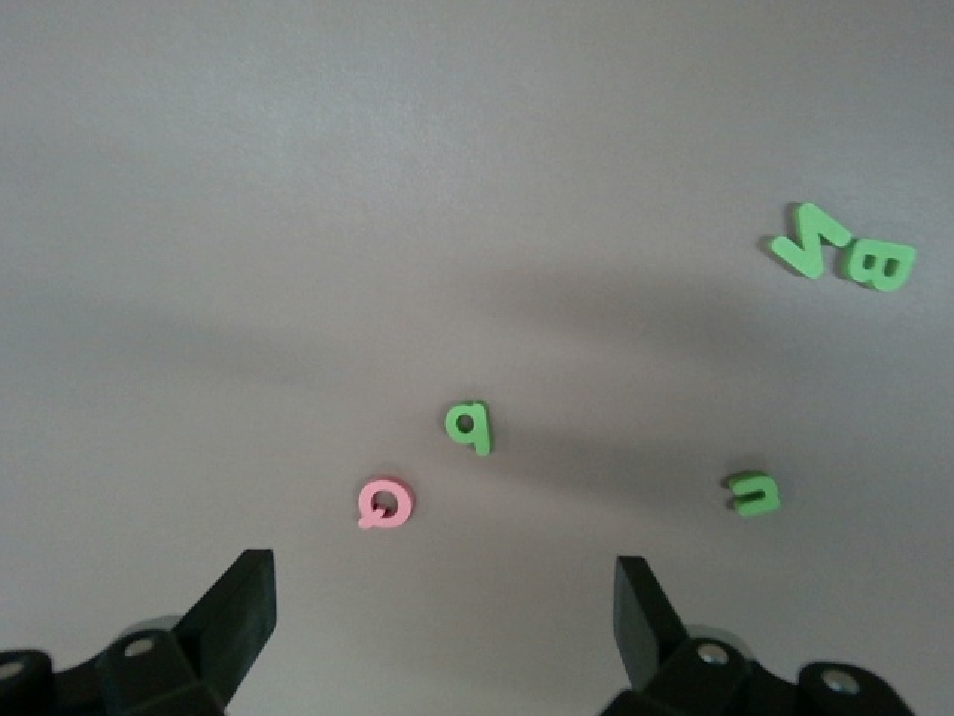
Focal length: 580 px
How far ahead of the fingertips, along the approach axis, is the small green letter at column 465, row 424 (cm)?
About 18.5 cm along the axis.
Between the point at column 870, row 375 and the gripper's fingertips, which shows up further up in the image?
In the image, the point at column 870, row 375 appears further up.
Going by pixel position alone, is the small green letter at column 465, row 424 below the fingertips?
No.
